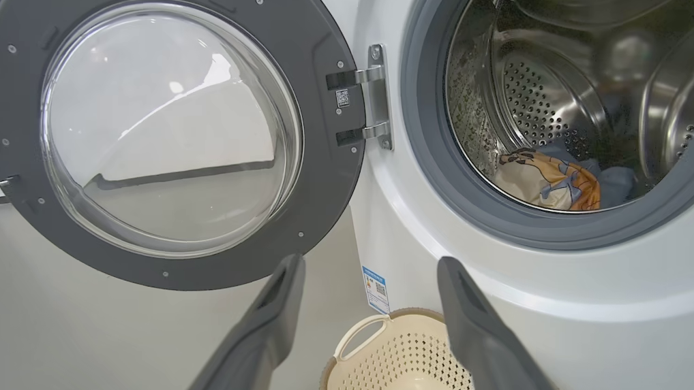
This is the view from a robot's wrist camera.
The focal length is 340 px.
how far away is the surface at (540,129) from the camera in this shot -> 606 millimetres
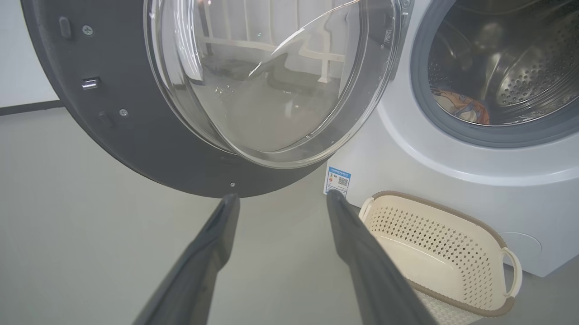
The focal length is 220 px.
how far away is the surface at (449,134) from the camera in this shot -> 435 millimetres
